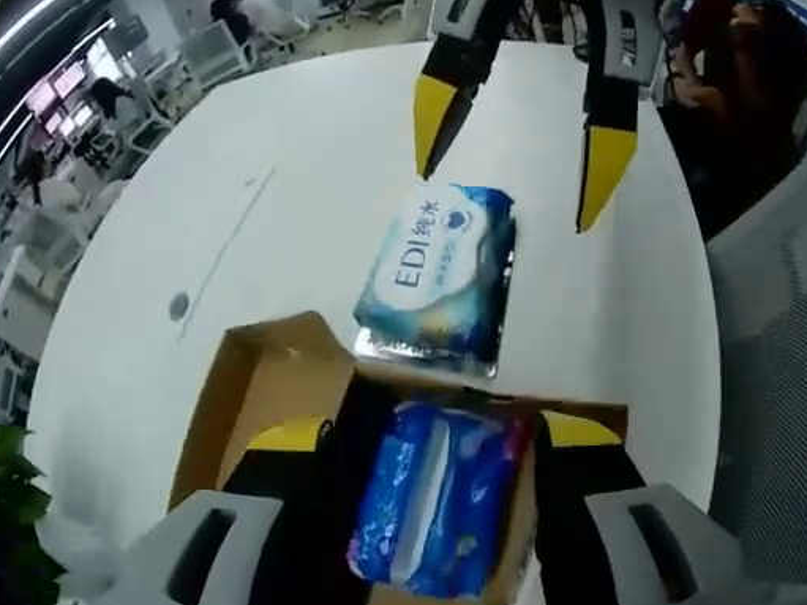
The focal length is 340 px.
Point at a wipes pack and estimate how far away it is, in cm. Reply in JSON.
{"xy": [433, 296], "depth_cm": 22.4}
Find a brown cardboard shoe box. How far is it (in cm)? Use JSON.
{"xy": [281, 370], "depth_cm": 24.7}
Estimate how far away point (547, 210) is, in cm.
32.5
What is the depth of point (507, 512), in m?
0.188
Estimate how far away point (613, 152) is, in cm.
11.2
